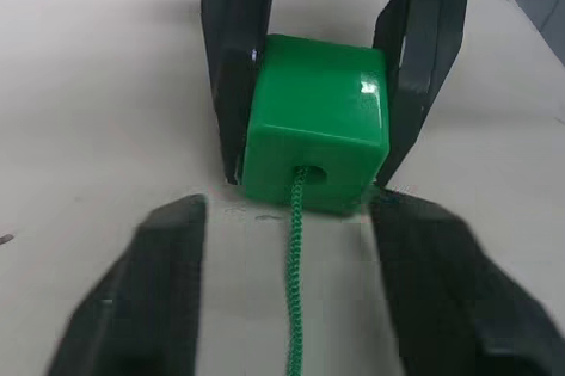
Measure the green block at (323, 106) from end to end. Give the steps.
Real size ~ 3.8 cm
Opposite edges: (308, 206), (333, 44)
Apparent size = sqrt((333 - 308)**2 + (206 - 44)**2) = 164 px
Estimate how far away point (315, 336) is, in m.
0.094
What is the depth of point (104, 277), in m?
0.068
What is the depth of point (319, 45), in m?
0.108
